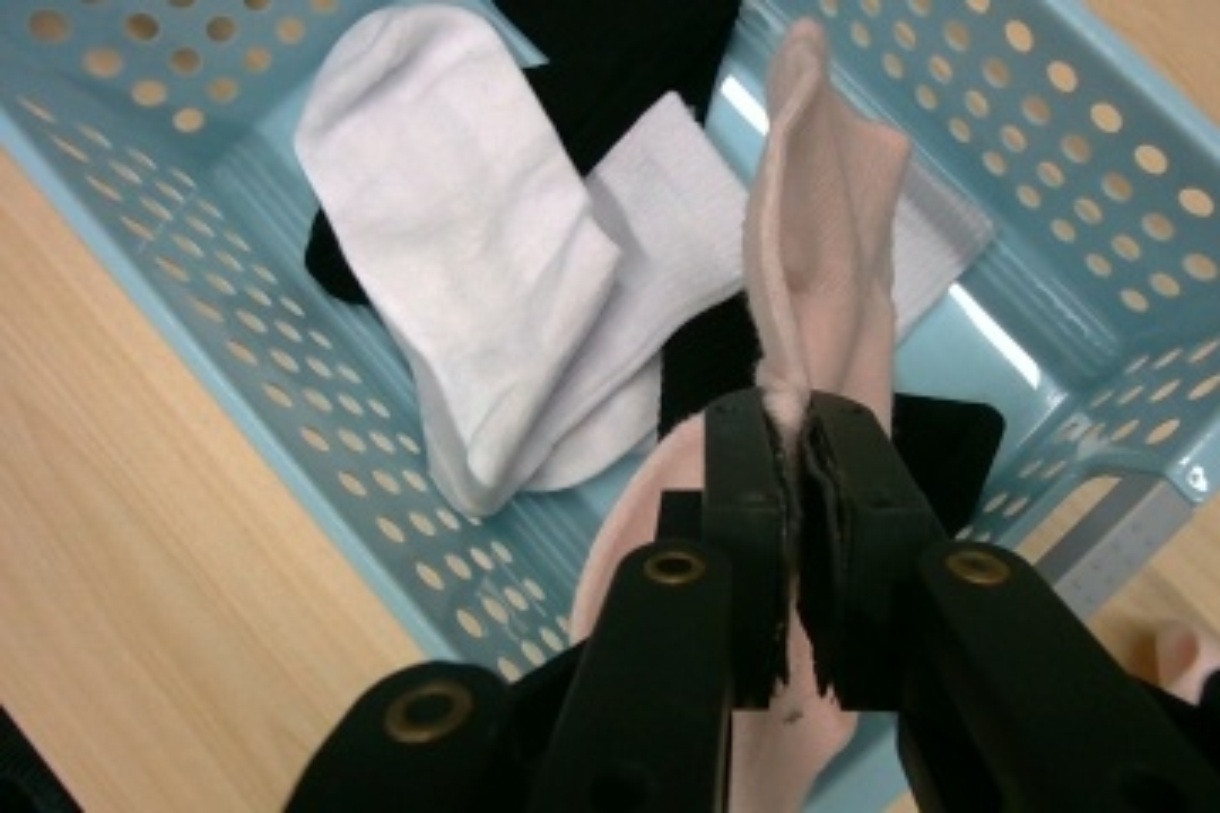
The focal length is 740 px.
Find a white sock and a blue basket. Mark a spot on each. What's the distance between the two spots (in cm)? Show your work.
White sock: at (482, 252), depth ≈ 23.4 cm
Blue basket: at (1150, 316), depth ≈ 22.0 cm
Difference across the image ≈ 20.6 cm
Depth difference = 23.4 - 22.0 = 1.4 cm
Total distance = √(difference across the image² + depth difference²) = √(20.6² + 1.4²) = 20.6 cm
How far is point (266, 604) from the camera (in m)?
0.248
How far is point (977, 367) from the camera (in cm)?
24.4
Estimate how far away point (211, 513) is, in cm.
25.2
